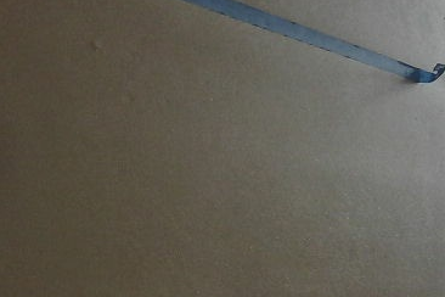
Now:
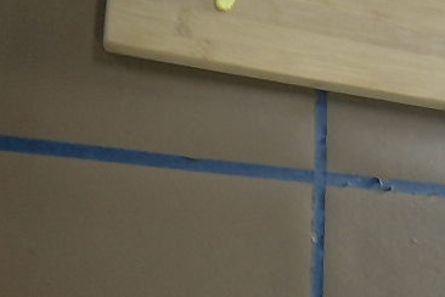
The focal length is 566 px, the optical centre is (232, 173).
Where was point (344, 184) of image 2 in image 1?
out of view
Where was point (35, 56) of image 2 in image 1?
out of view
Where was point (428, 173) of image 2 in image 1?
out of view
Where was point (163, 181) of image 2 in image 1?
out of view
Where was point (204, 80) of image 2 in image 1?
out of view
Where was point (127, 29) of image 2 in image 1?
out of view
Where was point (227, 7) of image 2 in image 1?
out of view
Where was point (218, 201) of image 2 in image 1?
out of view
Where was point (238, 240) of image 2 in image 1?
out of view
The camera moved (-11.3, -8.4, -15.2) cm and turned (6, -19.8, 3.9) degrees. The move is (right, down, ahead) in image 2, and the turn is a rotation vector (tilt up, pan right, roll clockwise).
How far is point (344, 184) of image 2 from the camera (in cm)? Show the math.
In image 1: out of view, so can't triangulate
Estimated depth ≈ 43.2 cm
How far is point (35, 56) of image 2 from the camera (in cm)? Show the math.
In image 1: out of view, so can't triangulate
Estimated depth ≈ 38.1 cm
